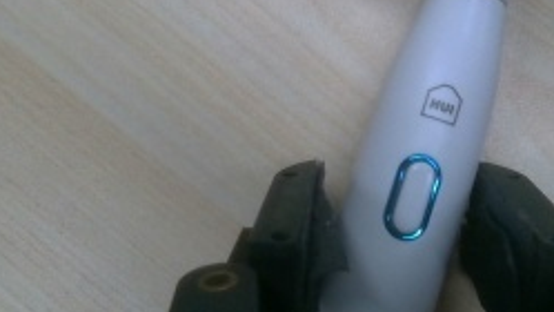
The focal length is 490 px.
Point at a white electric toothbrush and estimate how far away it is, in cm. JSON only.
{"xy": [421, 148], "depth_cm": 8.5}
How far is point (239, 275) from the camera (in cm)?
6.8
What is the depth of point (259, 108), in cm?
11.8
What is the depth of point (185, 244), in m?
0.119
